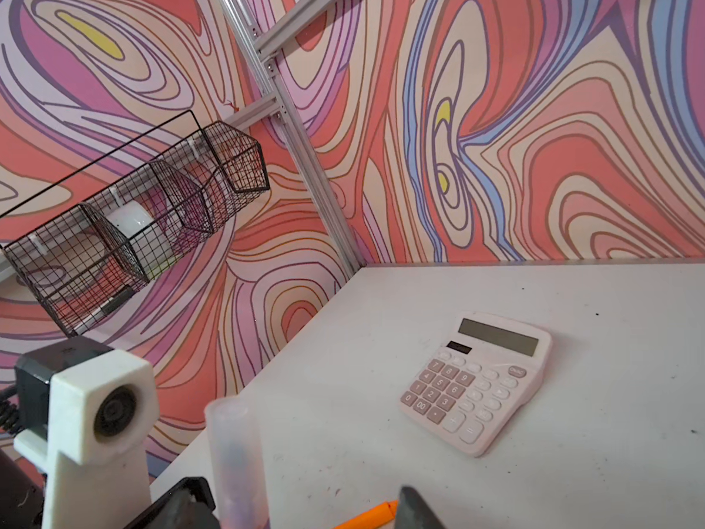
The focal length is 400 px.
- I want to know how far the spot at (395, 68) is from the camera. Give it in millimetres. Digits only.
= 647
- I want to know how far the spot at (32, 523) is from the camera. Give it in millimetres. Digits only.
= 168
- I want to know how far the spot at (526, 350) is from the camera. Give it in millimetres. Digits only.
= 443
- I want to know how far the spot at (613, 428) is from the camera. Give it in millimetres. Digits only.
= 377
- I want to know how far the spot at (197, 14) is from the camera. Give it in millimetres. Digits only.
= 698
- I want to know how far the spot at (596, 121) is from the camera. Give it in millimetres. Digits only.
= 533
